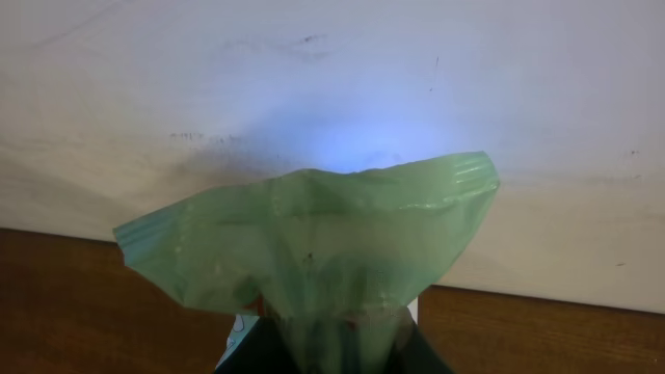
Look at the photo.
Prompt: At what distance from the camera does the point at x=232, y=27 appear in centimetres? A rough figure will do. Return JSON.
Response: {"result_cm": 16}

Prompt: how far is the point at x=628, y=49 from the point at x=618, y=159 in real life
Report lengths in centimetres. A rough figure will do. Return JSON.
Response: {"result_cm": 6}

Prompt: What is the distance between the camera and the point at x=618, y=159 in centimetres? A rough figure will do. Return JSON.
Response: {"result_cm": 17}

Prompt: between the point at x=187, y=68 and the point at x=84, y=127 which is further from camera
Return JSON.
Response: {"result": "point at x=84, y=127"}

